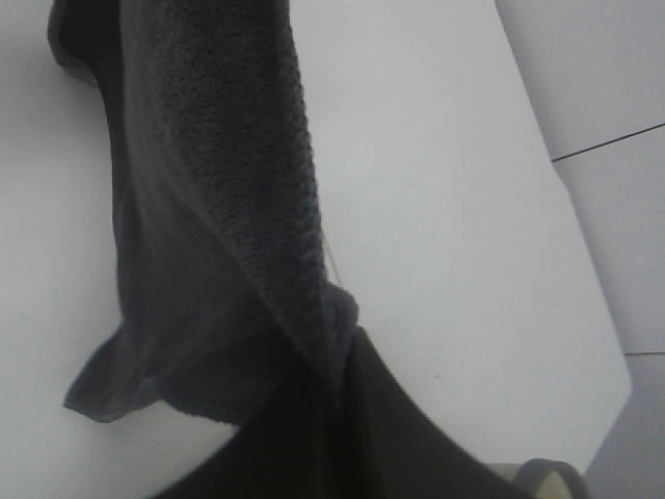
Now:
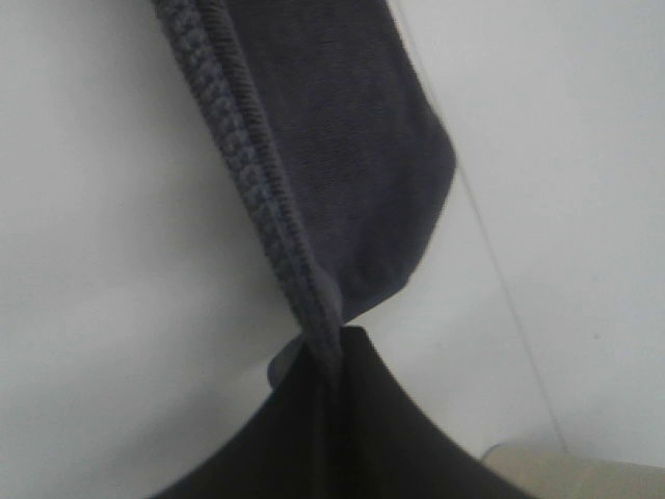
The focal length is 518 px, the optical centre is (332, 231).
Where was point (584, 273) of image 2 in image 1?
[431, 329]
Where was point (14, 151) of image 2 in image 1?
[5, 264]
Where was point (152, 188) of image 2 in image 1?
[92, 282]
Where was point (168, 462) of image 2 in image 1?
[98, 462]
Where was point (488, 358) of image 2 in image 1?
hidden
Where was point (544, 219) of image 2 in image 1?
[396, 289]
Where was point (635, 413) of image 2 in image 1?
[481, 438]
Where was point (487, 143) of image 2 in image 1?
[347, 236]
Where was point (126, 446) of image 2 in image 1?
[69, 451]
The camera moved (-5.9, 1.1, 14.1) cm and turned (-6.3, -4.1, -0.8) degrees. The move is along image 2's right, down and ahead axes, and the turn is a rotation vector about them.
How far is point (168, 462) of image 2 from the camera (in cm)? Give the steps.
In image 1: (98, 462)
Lens distortion: small
With the camera's turn undone = (98, 462) rotated by (6.3, 4.1, 0.8) degrees = (147, 388)
Shift in y = 388 - 462 = -74 px
Pixels from centre = 388 - 231 = 157 px
Depth = (focal length · move down - pixels from centre · move ahead) / shift = (518 · 1.1 - 157 · 14.1) / (-74) = (569.8 - 2213.7) / (-74) = -1643.9 / (-74) = 22.2 cm
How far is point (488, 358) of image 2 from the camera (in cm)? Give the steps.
In image 1: hidden, so can't triangulate
Estimated depth ≈ 35.4 cm
